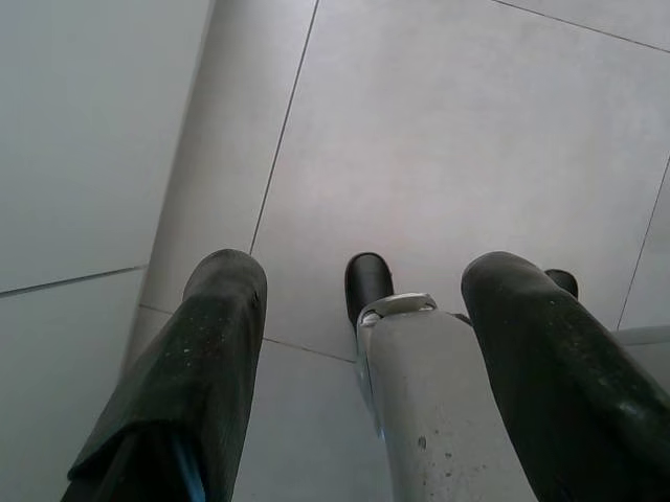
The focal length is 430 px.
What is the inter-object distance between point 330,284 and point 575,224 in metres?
0.383

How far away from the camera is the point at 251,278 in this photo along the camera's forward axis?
0.090 meters

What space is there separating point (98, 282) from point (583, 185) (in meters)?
0.685

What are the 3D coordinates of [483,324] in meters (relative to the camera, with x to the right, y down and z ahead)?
(0.032, 0.017, 0.096)

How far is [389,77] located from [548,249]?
1.153ft

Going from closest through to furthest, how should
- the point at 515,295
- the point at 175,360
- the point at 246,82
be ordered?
the point at 175,360 < the point at 515,295 < the point at 246,82

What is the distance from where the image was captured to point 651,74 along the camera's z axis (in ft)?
2.103

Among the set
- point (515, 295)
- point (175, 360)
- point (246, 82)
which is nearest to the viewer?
point (175, 360)

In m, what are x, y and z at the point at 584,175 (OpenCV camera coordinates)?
(0.374, -0.114, 0.645)

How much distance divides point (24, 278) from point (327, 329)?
1.271 ft

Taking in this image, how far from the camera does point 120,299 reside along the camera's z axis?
583 millimetres

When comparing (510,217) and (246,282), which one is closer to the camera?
(246,282)

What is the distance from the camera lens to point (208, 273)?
8.6 centimetres

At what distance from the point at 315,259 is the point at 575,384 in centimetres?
58.5

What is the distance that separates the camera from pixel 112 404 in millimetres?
58

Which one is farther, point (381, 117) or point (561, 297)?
point (381, 117)

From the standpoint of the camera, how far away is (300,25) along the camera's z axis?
0.627m

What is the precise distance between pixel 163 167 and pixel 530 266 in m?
0.569

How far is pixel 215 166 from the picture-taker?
633 mm

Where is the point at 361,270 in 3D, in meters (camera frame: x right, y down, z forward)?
(0.034, 0.030, 0.624)

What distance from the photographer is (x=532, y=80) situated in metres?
0.636

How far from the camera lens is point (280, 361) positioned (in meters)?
0.649
